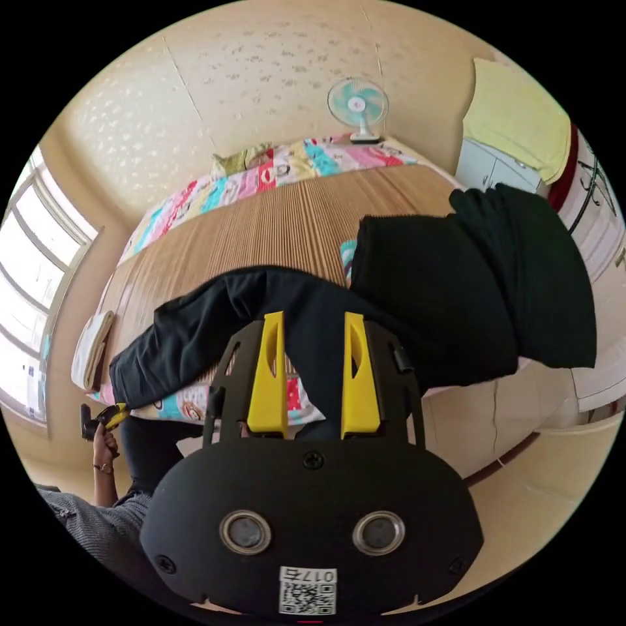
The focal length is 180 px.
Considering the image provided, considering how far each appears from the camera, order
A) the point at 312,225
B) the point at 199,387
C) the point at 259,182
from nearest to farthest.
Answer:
the point at 199,387 → the point at 312,225 → the point at 259,182

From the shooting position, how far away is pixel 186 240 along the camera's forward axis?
70.6 cm

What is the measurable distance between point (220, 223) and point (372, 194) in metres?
0.67

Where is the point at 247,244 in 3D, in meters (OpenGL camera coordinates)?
(-0.237, 0.269, -0.591)

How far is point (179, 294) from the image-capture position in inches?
21.94

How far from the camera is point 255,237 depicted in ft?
1.96

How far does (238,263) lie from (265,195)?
1.434ft

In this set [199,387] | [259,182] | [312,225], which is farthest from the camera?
[259,182]

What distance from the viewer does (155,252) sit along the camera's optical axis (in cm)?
75.4

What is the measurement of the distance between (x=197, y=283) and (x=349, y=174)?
31.92 inches

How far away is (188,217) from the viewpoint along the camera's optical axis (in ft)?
2.71

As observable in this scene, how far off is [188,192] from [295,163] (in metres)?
0.98

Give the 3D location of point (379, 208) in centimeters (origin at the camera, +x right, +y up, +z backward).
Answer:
(22.8, 38.7, -54.1)

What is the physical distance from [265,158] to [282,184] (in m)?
0.59

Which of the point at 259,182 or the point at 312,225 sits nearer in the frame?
the point at 312,225

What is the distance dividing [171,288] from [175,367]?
36.2 cm

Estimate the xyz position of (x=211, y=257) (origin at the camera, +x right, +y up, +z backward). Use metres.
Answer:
(-0.390, 0.237, -0.606)

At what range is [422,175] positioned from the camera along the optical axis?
1.999 ft

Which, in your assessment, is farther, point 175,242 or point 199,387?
point 175,242

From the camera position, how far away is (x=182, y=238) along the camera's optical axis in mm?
724

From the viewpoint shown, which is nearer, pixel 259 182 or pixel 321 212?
pixel 321 212

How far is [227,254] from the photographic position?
590 millimetres

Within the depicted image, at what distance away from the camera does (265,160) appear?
0.99 metres
